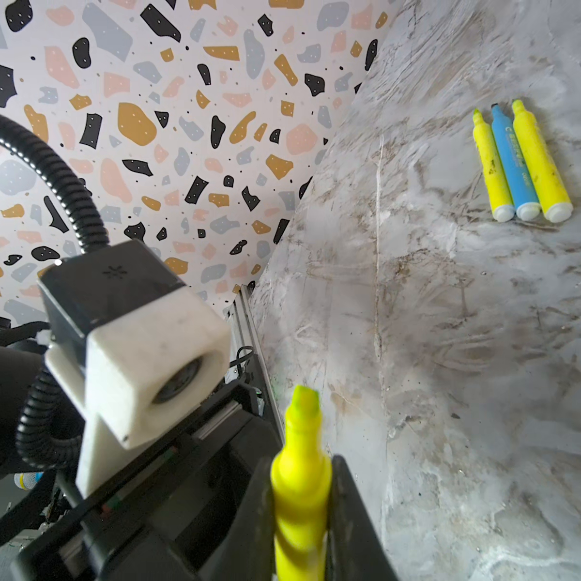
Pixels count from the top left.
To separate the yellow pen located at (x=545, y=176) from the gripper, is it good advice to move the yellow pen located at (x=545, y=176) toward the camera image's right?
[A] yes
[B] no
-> A
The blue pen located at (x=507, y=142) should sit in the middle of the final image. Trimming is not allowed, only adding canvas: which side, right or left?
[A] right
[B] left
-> A
